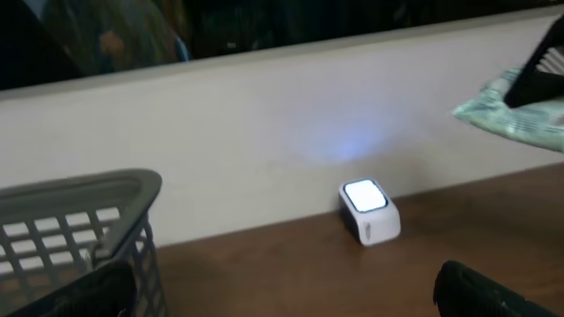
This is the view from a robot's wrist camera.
What is the lateral distance, with direction, from the gripper tips to the pale green packet in cm? Roughly is fine.
Answer:
Right 25 cm.
Find the depth of the pale green packet. Use cm. Roughly is fine.
Answer:
Roughly 29 cm.
